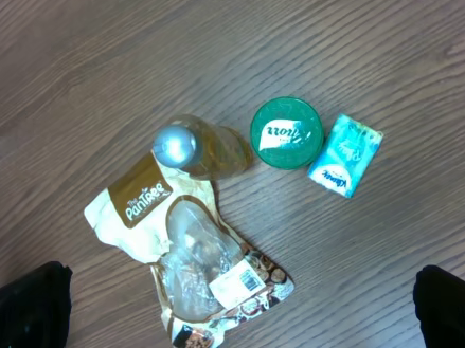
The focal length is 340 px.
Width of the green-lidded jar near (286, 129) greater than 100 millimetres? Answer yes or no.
no
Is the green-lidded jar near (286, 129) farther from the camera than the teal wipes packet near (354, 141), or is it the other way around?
the teal wipes packet
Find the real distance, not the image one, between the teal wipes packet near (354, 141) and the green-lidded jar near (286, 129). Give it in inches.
3.5 inches
